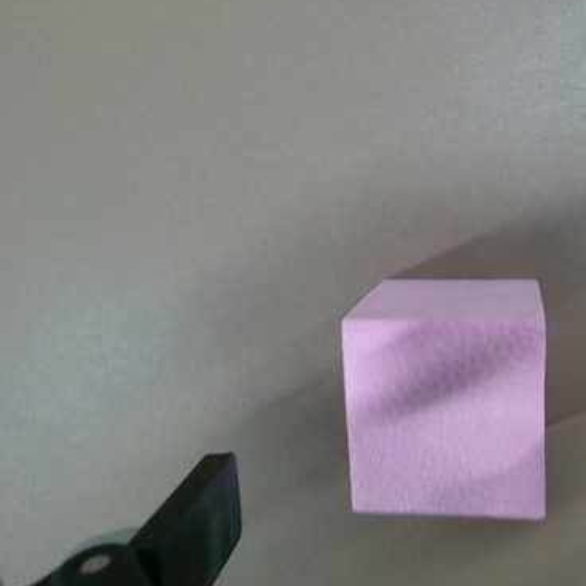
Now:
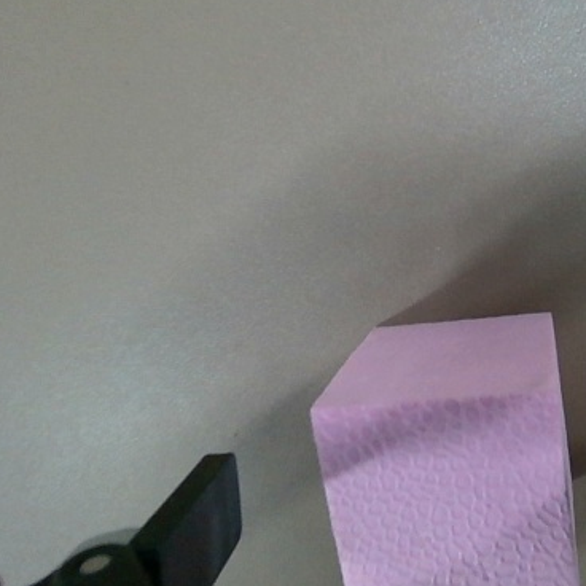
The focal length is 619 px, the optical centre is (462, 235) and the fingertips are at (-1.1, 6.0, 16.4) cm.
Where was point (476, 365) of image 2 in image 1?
[477, 305]
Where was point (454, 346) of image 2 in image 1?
[456, 294]
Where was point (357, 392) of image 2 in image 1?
[378, 314]
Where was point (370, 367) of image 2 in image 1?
[386, 301]
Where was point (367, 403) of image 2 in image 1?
[387, 319]
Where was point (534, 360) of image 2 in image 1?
[525, 304]
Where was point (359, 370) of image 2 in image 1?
[376, 302]
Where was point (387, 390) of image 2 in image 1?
[403, 314]
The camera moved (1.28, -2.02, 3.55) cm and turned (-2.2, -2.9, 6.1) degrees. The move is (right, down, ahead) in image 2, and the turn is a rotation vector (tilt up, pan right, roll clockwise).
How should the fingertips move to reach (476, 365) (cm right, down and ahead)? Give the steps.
Match in image 1: (477, 305)
Lens distortion: small
Without the rotation = (477, 305) rotated by (2.2, 2.9, -6.1) degrees = (514, 278)
Shift in y = 278 - 365 = -87 px
Pixels from centre = 278 - 235 = 43 px
Depth = (focal length * move down - pixels from centre * move ahead) / shift = (619 * (-2.02) - 43 * 3.55) / (-87) = (-1250.38 - 152.65) / (-87) = -1403.03 / (-87) = 16.1 cm
Right of the camera = (x - centre x) * depth / focal length = (476 - 462) * 16.1 / 619 = 0.4 cm
Down from the camera = (y - centre y) * depth / focal length = (365 - 235) * 16.1 / 619 = 3.4 cm
From the fingertips = (right, down, depth) - fingertips = (0.4, 3.4, 16.1) - (-1.1, 6.0, 16.4) = (1.5, -2.6, -0.3) cm
If I closed now, would that point be between the fingertips? no
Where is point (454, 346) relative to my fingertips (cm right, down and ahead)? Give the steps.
Match in image 1: (456, 294)
Lens distortion: small
Without the rotation = (456, 294) rotated by (2.2, 2.9, -6.1) degrees = (492, 269)
Shift in y = 269 - 346 = -77 px
Pixels from centre = 269 - 235 = 34 px
Depth = (focal length * move down - pixels from centre * move ahead) / shift = (619 * (-2.02) - 34 * 3.55) / (-77) = (-1250.38 - 120.7) / (-77) = -1371.08 / (-77) = 17.8 cm
Right of the camera = (x - centre x) * depth / focal length = (454 - 462) * 17.8 / 619 = -0.2 cm
Down from the camera = (y - centre y) * depth / focal length = (346 - 235) * 17.8 / 619 = 3.2 cm
From the fingertips = (right, down, depth) - fingertips = (-0.2, 3.2, 17.8) - (-1.1, 6.0, 16.4) = (0.9, -2.8, 1.4) cm
If I closed now, would that point be between the fingertips? no
